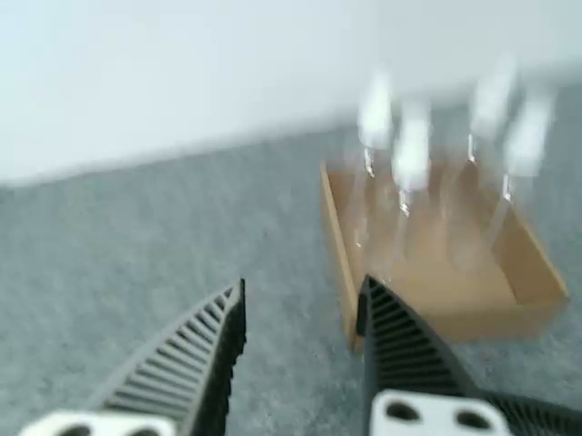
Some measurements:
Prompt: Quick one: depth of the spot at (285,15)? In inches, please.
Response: approx. 15.5 in

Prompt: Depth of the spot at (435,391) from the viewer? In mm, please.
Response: approx. 80 mm

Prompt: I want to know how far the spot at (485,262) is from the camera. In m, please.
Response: approx. 0.330 m

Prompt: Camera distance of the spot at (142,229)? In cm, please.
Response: approx. 37.3 cm

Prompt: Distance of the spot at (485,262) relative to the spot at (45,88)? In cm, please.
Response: approx. 42.8 cm

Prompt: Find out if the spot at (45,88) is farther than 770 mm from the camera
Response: nope

